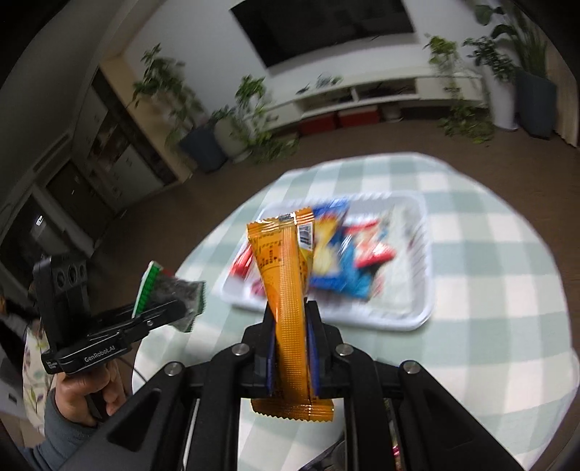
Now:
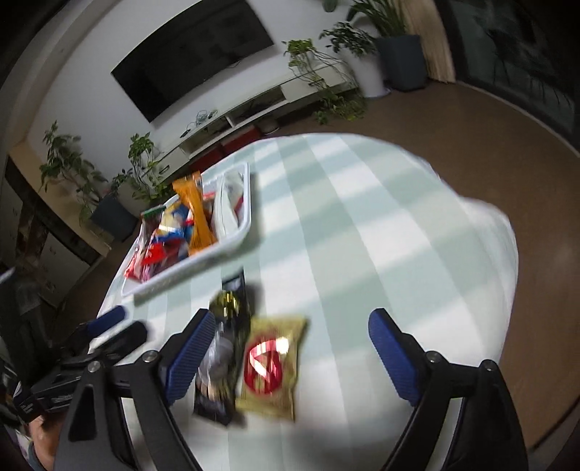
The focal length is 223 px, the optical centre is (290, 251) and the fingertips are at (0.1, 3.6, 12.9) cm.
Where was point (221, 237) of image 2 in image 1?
[387, 302]
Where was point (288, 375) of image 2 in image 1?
out of view
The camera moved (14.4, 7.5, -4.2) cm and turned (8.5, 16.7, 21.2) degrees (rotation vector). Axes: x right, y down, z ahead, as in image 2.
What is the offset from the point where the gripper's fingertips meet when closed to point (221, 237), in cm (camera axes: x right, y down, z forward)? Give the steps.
Match in image 1: (387, 302)
Lens distortion: too large to triangulate
Depth by eye: about 26.8 cm
Right of the camera: about -8.6 cm
Down from the camera: about -1.7 cm
From the fingertips = (right, down, depth) - fingertips = (-8.6, -1.7, 26.8) - (0.1, 3.6, 12.9) = (-8.7, -5.3, 13.9) cm
Between the fingers? no
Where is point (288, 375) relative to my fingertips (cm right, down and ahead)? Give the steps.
Match in image 1: out of view, so can't triangulate
Depth by eye: about 14.5 cm
Right of the camera: about -0.1 cm
Down from the camera: about 9.1 cm
From the fingertips = (right, down, depth) - fingertips = (-0.1, 9.1, 14.5) - (0.1, 3.6, 12.9) = (-0.2, 5.5, 1.6) cm
Between the fingers? no
